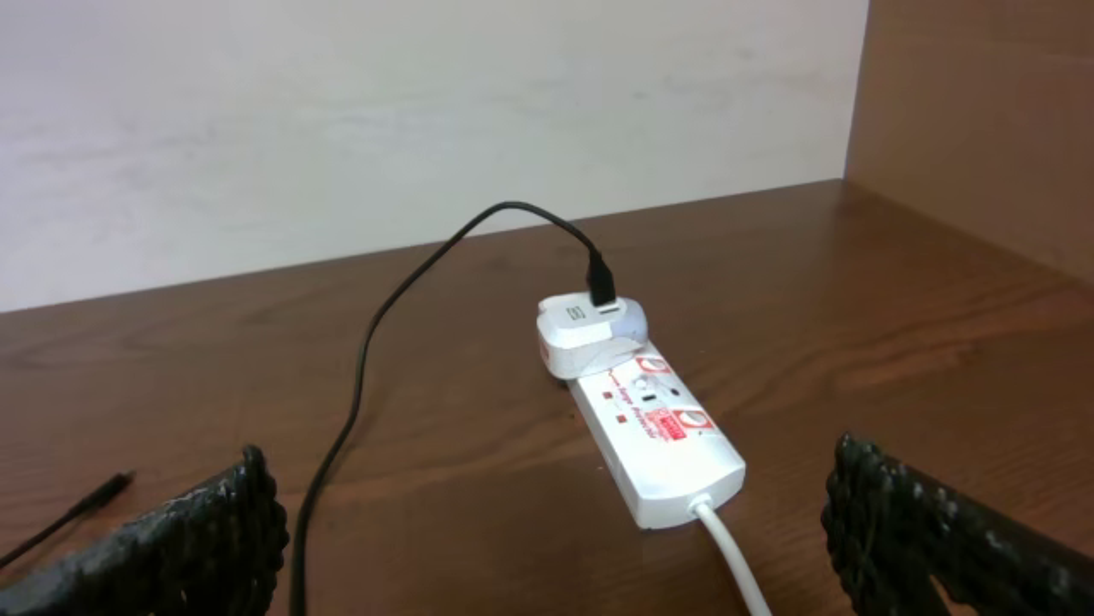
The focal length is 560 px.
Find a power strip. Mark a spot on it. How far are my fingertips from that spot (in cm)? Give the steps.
Where the fingertips would meet: pixel (540, 509), depth ≈ 9.5 cm
Power strip: pixel (674, 461), depth ≈ 28.6 cm
Ahead = object depth - fingertip depth = 28.6 - 9.5 = 19.1 cm
Right of the fingertips ≈ 6.9 cm
Down from the fingertips ≈ 4.6 cm
Total distance = √(ahead² + right² + down²) = √(19.1² + 6.9² + 4.6²) = 20.8 cm
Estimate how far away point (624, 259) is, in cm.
55.3
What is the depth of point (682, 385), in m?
0.34
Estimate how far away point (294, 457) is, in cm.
34.5
